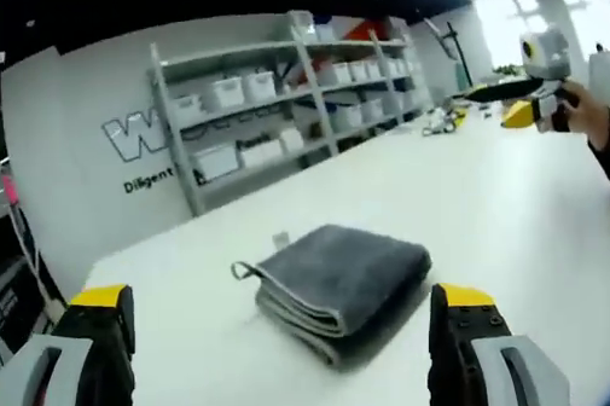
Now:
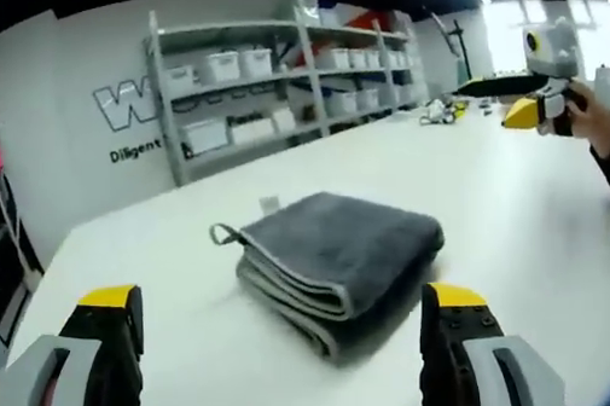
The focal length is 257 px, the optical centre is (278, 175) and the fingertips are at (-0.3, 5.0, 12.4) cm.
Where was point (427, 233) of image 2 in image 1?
[412, 260]
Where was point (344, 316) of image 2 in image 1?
[341, 334]
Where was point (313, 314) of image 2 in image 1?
[318, 333]
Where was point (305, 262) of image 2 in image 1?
[311, 290]
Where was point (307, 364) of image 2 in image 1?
[314, 374]
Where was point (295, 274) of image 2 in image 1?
[302, 301]
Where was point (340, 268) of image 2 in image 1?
[340, 294]
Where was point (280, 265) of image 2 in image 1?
[291, 294]
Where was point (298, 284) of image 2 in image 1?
[305, 309]
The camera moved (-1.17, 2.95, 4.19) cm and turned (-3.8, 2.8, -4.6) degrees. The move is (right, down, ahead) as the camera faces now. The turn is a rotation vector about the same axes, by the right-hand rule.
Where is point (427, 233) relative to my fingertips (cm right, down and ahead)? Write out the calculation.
In image 1: (412, 260)
Lens distortion: significant, but it mostly cancels in the depth
With the camera's turn undone = (412, 260) rotated by (3.8, -2.8, 4.6) degrees = (388, 249)
Parallax in x = 388 - 427 = -39 px
Pixels from centre = 388 - 278 = 110 px
Depth = (focal length · move right - pixels from centre · move ahead) / parallax = (257 · (-1.17) - 110 · 4.19) / (-39) = (-300.69 - 460.9) / (-39) = -761.59 / (-39) = 19.5 cm
Right of the camera ≈ 13.1 cm
Down from the camera ≈ 5.1 cm
Offset = (right, down, depth) - fingertips = (13.1, 5.1, 19.5) - (-0.3, 5.0, 12.4) = (13.4, 0.1, 7.1) cm
Between the fingers? no
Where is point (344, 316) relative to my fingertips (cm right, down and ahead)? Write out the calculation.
In image 1: (341, 334)
Lens distortion: significant, but it mostly cancels in the depth
With the camera's turn undone = (341, 334) rotated by (3.8, -2.8, 4.6) degrees = (314, 314)
Parallax in x = 314 - 344 = -30 px
Pixels from centre = 314 - 278 = 36 px
Depth = (focal length · move right - pixels from centre · move ahead) / parallax = (257 · (-1.17) - 36 · 4.19) / (-30) = (-300.69 - 150.84) / (-30) = -451.53 / (-30) = 15.1 cm
Right of the camera ≈ 4.5 cm
Down from the camera ≈ 9.6 cm
Offset = (right, down, depth) - fingertips = (4.5, 9.6, 15.1) - (-0.3, 5.0, 12.4) = (4.8, 4.6, 2.7) cm
Between the fingers? no
